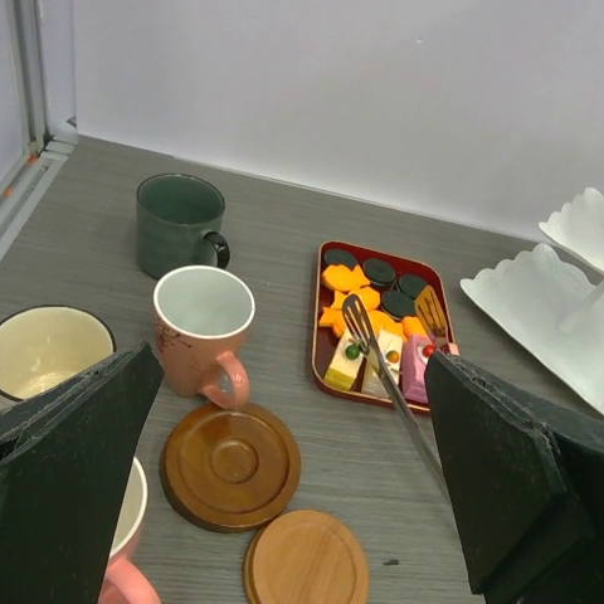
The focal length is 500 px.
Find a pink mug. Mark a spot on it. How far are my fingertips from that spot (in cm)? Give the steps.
Where the fingertips would meet: pixel (289, 365), depth ~ 14.9 cm
Pink mug: pixel (203, 302), depth ~ 44.2 cm
Forward = object depth - fingertip depth = 44.2 - 14.9 = 29.3 cm
Right of the fingertips ~ -8.4 cm
Down from the fingertips ~ -2.0 cm
Distance = sqrt(forward**2 + right**2 + down**2) = sqrt(29.3**2 + (-8.4)**2 + (-2.0)**2) = 30.5 cm
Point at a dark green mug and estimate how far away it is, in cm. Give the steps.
Location: (180, 208)
Edge pixels: (138, 228), (220, 219)
Span in pixels = sqrt((220 - 138)**2 + (228 - 219)**2) = 82 px
Actual span ~ 8.4 cm
Depth = focal length * actual span / span in pixels = 500 * 8.4 / 82 = 51.2 cm
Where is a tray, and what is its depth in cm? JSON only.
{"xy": [322, 339], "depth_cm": 53.8}
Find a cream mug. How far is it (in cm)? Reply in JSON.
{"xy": [43, 345], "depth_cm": 38.2}
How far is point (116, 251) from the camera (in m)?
0.552
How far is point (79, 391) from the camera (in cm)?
10.6
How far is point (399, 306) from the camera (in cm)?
59.1
